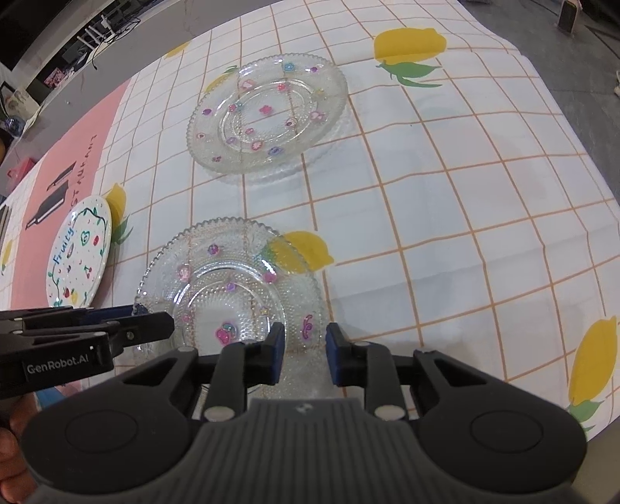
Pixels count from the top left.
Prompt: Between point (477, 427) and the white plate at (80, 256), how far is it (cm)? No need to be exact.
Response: They're about 36 cm apart.

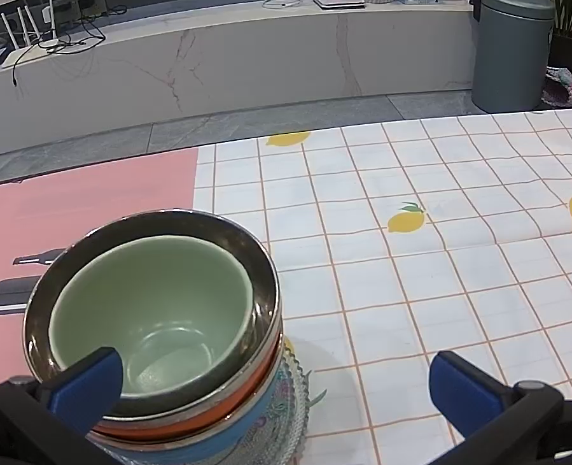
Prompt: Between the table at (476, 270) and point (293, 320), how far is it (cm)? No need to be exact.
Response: They're about 16 cm apart.

